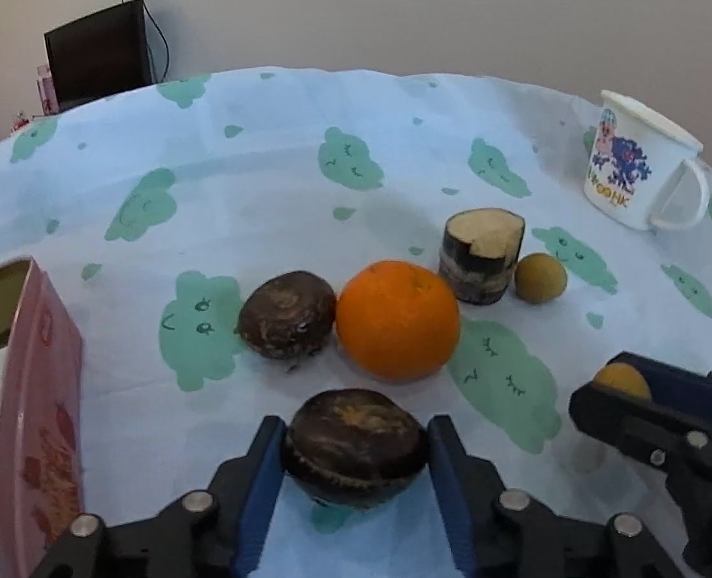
the open pink tin seen at (37, 402) depth (inches): 4
depth margin the spot at pixel (310, 259) over the spot at pixel (104, 525) (inches): 6
the spot at pixel (438, 209) range from camera (inches): 10
